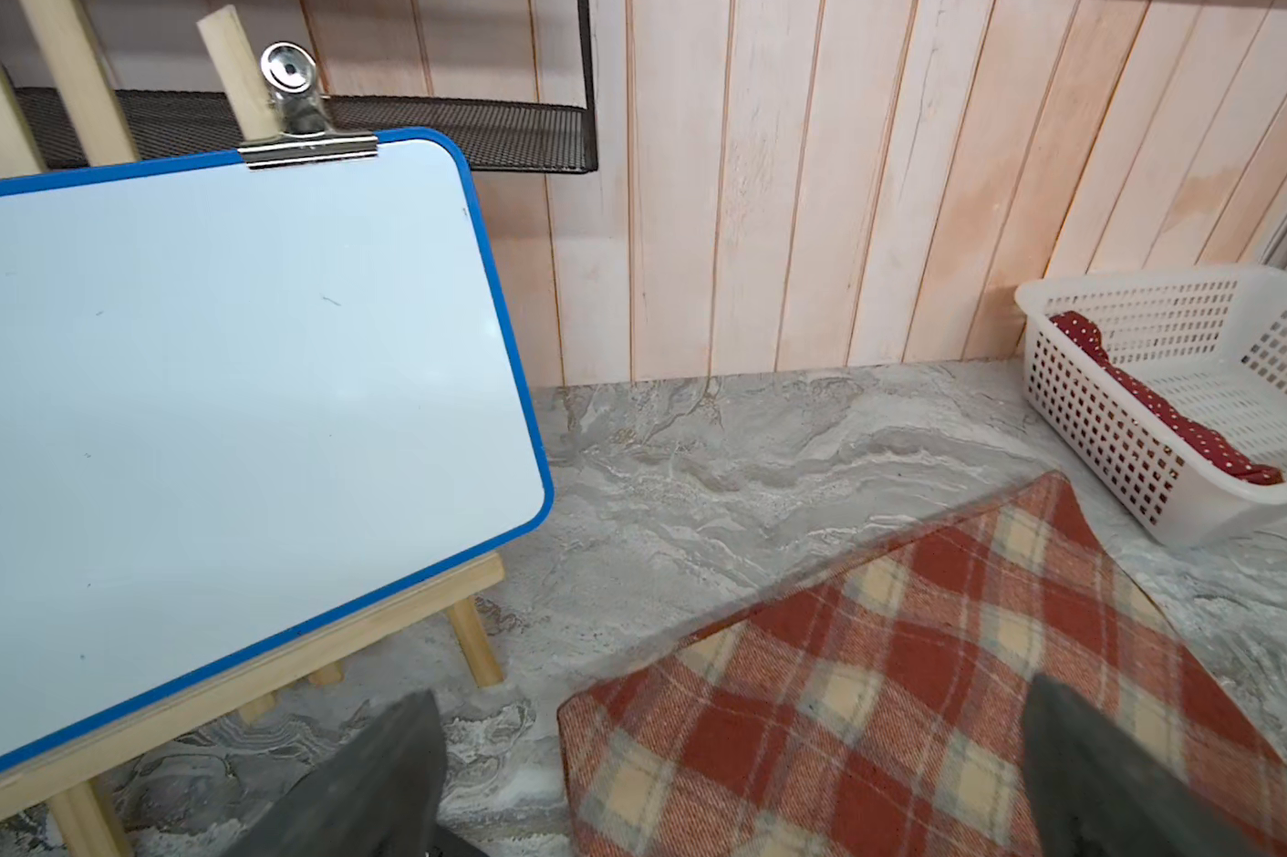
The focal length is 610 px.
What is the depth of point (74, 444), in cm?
24.7
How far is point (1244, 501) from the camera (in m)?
0.41
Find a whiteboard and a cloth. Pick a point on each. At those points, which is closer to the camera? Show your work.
Whiteboard: at (202, 413), depth: about 26.7 cm
Cloth: at (797, 762), depth: about 33.1 cm
Compare the depths: 26.7 < 33.1
Closer: whiteboard
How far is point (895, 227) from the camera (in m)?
0.56
